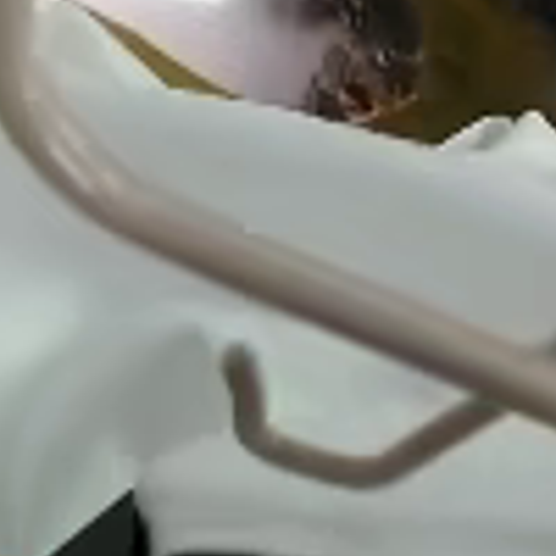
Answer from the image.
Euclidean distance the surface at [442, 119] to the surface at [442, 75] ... 1.4 centimeters
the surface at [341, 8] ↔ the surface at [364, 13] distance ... 0.8 centimeters
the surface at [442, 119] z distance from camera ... 42.3 centimeters
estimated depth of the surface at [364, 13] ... 40.8 centimeters
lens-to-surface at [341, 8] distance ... 40.3 centimeters
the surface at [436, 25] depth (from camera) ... 42.2 centimeters
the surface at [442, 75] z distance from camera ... 42.3 centimeters
